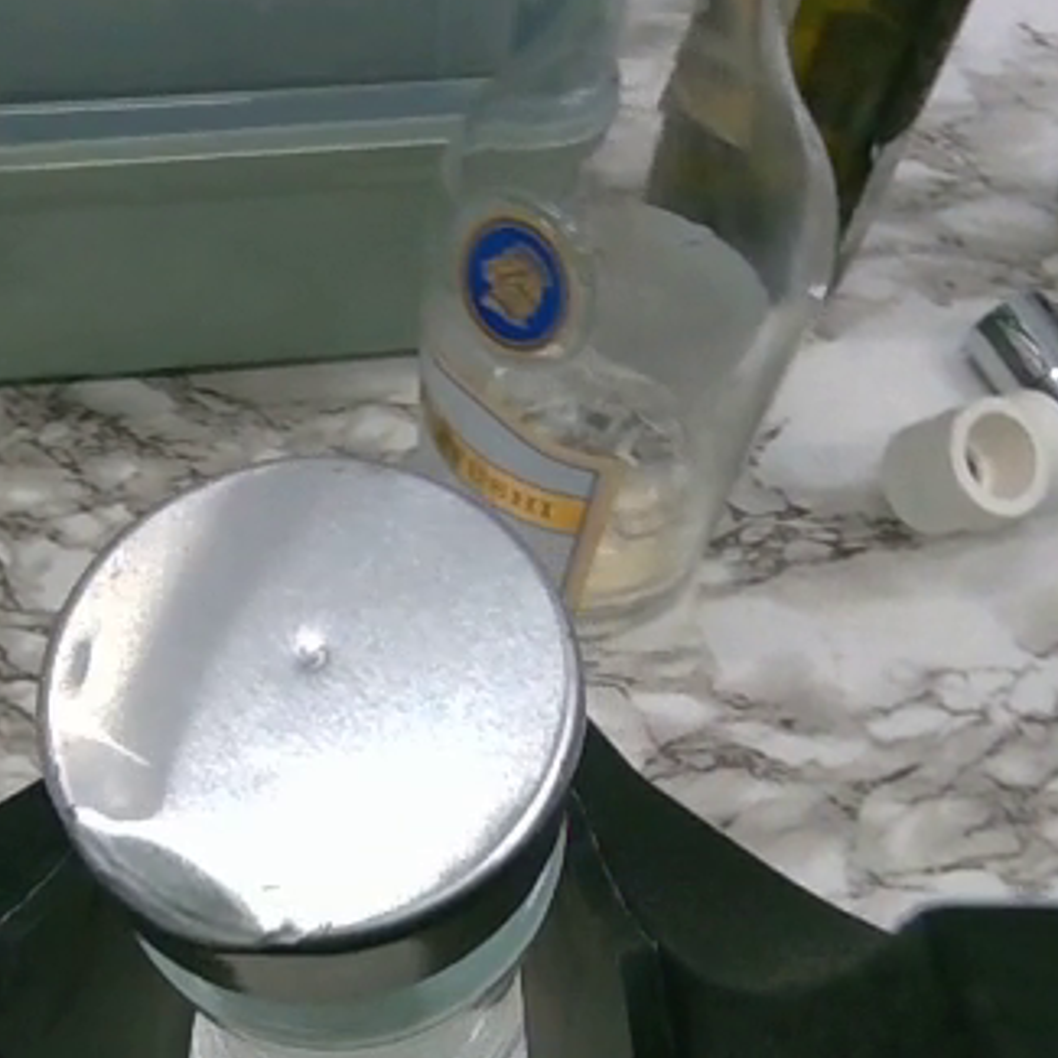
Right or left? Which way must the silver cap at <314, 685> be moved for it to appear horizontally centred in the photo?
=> right
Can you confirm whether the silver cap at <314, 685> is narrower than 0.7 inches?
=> no
